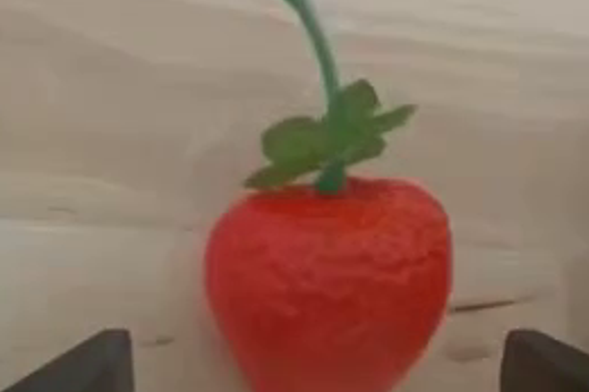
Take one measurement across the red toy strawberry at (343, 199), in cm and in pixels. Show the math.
Actual size ≈ 3.1 cm
Edges: (250, 179), (447, 223)
Size in pixels = √((447 − 250)² + (223 − 179)²) = 202 px
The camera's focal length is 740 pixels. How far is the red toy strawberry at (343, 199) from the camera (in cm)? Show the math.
Distance = focal length × actual size ÷ size in pixels = 740 × 3.1 ÷ 202 = 11.4 cm
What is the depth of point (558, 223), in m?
0.150
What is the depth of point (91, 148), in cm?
13.3
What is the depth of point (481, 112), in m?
0.149
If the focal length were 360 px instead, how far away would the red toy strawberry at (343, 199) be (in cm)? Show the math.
Distance = focal length × actual size ÷ size in pixels = 360 × 3.1 ÷ 202 = 5.5 cm
